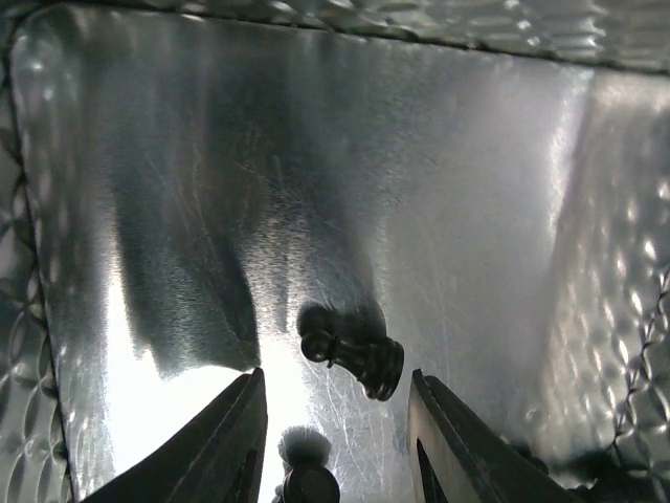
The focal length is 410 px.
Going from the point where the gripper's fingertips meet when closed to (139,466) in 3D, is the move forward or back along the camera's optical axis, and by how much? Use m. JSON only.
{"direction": "back", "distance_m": 0.039}

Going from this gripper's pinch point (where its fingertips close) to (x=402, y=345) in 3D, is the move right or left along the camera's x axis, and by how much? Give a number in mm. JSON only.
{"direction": "right", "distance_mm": 17}

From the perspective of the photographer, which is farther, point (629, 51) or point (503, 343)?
point (503, 343)

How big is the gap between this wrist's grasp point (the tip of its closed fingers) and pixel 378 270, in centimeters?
3.2

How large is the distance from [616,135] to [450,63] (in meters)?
0.053

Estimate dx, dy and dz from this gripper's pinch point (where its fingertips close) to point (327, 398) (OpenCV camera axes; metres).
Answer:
(-0.003, 0.007, 0.017)

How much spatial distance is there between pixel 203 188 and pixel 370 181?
38mm

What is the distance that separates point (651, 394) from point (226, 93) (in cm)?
15.4

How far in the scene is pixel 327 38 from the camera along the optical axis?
0.085 m

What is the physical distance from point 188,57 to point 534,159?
0.085 meters

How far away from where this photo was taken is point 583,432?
0.141m

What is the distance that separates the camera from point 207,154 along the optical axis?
0.285 feet

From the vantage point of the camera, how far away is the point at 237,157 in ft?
0.290

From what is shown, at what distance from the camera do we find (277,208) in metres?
0.094

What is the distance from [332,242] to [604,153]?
0.078 metres

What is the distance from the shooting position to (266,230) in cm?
9.5

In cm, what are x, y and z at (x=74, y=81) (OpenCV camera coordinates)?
(-5.0, -3.3, 7.7)

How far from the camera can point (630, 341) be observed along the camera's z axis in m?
0.133

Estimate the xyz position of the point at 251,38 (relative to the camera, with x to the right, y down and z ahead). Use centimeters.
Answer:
(-1.7, -4.3, 8.2)

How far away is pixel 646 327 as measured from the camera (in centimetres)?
13.2

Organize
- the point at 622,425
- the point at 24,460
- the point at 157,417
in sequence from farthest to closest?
the point at 622,425, the point at 157,417, the point at 24,460

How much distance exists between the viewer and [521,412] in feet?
0.429

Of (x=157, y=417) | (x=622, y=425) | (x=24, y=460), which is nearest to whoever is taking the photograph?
(x=24, y=460)

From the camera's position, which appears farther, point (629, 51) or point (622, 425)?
point (622, 425)

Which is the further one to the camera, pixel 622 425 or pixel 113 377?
pixel 622 425

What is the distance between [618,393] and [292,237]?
12.5 cm

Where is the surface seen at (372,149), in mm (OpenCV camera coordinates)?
(8, -24, 95)
